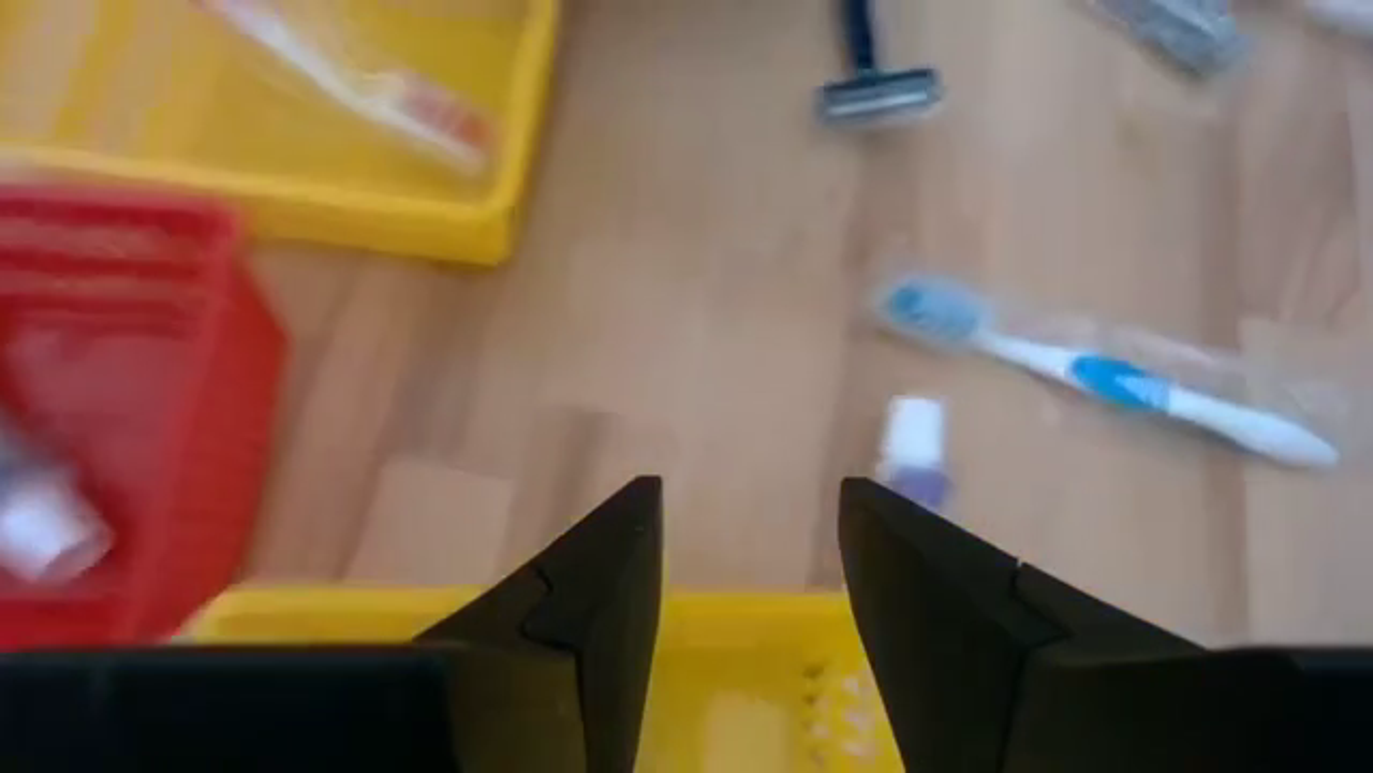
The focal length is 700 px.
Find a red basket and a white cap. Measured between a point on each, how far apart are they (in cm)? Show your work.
Red basket: pixel (140, 333), depth: about 21.3 cm
White cap: pixel (912, 439), depth: about 19.9 cm
Difference across the image: about 23.7 cm
Depth difference = 21.3 - 19.9 = 1.4 cm
Total distance = sqrt(difference across the image^2 + depth difference^2) = sqrt(23.7^2 + 1.4^2) = 23.7 cm
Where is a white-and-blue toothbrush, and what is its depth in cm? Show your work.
Pixel: (932, 310)
Opposite edges: (882, 293), (1328, 442)
Apparent size = sqrt((1328 - 882)^2 + (442 - 293)^2) = 470 px
True size: about 15.8 cm
Distance = focal length * true size / apparent size = 700 * 15.8 / 470 = 23.5 cm
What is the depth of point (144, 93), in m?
0.227
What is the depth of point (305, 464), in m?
0.209
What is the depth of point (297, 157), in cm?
23.1
